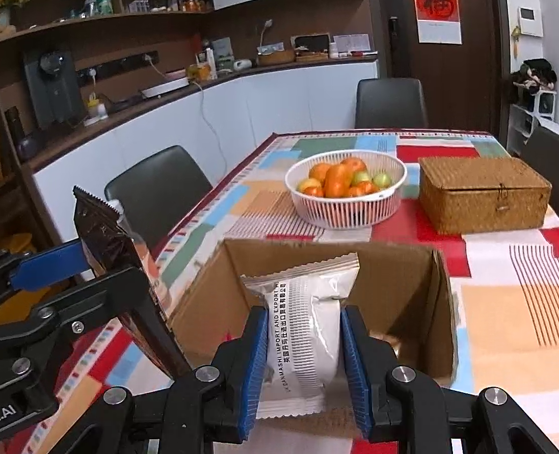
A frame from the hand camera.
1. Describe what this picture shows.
Black and blue robot grippers hold a white packet in front of an open cardboard box and a dark packet at the left, over a table with a colourful patchwork cloth, a basket of fruit and a wicker box.
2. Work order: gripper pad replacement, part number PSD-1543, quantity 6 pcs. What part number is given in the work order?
The part number is PSD-1543.
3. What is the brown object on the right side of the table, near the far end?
A closed wicker box
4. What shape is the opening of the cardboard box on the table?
Roughly rectangular
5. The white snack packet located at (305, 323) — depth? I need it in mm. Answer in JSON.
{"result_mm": 110}
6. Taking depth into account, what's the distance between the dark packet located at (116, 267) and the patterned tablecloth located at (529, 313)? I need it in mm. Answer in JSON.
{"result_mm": 477}
